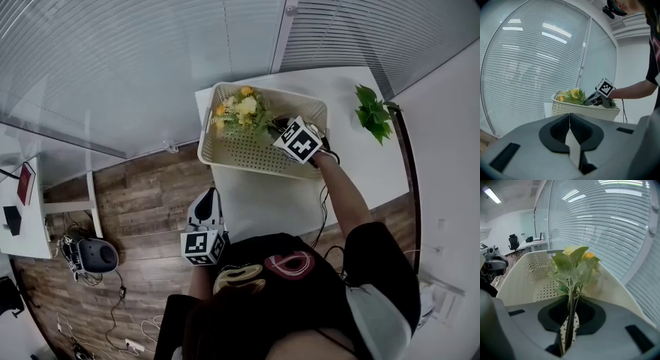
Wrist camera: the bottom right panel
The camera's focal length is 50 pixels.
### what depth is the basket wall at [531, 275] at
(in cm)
20.7 cm

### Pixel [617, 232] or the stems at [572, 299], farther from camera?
pixel [617, 232]

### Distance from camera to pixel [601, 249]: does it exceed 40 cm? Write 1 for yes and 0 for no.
0

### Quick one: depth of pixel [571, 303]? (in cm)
8.6 cm

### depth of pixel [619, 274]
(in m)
0.203 m

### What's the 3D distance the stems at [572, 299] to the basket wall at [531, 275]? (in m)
0.209 m

